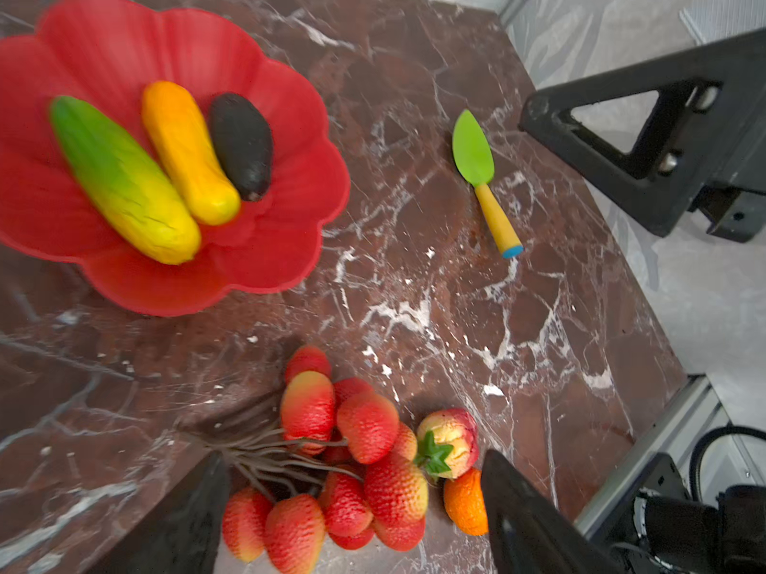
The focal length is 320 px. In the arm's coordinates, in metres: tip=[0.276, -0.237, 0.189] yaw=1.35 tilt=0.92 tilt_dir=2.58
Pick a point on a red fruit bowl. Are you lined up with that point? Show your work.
Red fruit bowl: pixel (120, 44)
Where the gripper would land, going straight down: (263, 445)
Offset right in the picture ~ -0.142 m
Offset up in the picture ~ 0.282 m
Picture right, in the arm's axes = (cos(yaw), sin(yaw)) = (cos(1.35), sin(1.35)) = (0.219, 0.976)
Picture up, in the arm's axes = (-sin(yaw), cos(yaw)) = (-0.976, 0.219)
Move = offset right * picture right + offset up * picture up = -0.142 * (0.219, 0.976) + 0.282 * (-0.976, 0.219) = (-0.306, -0.077) m
Goal = tip + move = (0.276, -0.237) + (-0.306, -0.077) = (-0.030, -0.314) m
Distance to move = sqrt((-0.306)**2 + (-0.077)**2) = 0.316 m
Lined up (within 0.02 m)? 0.316 >= 0.02, so no
